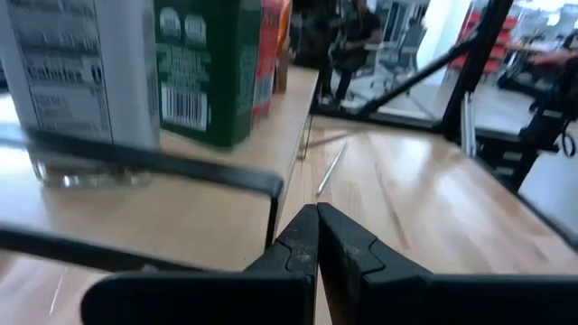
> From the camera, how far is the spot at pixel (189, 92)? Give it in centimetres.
15.9 centimetres
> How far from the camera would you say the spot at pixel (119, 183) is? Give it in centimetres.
12.4 centimetres
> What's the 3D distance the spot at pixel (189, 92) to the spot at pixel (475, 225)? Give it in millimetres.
411 millimetres
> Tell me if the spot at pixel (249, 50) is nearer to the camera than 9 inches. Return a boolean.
true
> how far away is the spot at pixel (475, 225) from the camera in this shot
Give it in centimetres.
39.9 centimetres
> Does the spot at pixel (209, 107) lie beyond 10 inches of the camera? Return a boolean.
false
